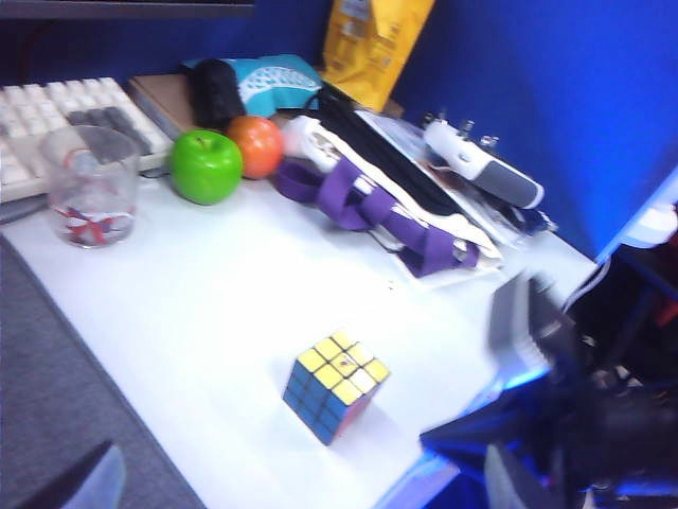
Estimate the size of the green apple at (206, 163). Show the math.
Real size: about 8.2 cm
Edges: (206, 130), (206, 204)
Size in the image = 204 - 130 = 74 px
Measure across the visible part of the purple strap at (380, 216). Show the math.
Real size: about 25.1 cm
Edges: (289, 161), (462, 266)
Size in the image = sqrt((462 - 289)^2 + (266 - 161)^2) = 202 px
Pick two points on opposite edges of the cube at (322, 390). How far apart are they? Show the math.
Real size: about 7.9 cm
Edges: (299, 416), (365, 347)
Size in the image = sqrt((365 - 299)^2 + (416 - 347)^2) = 95 px
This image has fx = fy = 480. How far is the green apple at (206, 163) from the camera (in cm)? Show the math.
Depth = focal length * real size / size in the image = 480 * 8.2 / 74 = 53.2 cm
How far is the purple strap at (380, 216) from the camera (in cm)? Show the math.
Depth = focal length * real size / size in the image = 480 * 25.1 / 202 = 59.6 cm
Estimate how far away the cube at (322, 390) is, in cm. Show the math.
Depth = focal length * real size / size in the image = 480 * 7.9 / 95 = 39.9 cm
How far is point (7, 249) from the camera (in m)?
0.41
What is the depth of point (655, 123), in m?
0.64
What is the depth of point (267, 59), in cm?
73.6
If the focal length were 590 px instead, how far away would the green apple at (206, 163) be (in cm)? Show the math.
Depth = focal length * real size / size in the image = 590 * 8.2 / 74 = 65.4 cm
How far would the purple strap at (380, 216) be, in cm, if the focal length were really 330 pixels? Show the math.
Depth = focal length * real size / size in the image = 330 * 25.1 / 202 = 41.0 cm
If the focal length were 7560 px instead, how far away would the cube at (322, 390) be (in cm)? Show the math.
Depth = focal length * real size / size in the image = 7560 * 7.9 / 95 = 628.7 cm
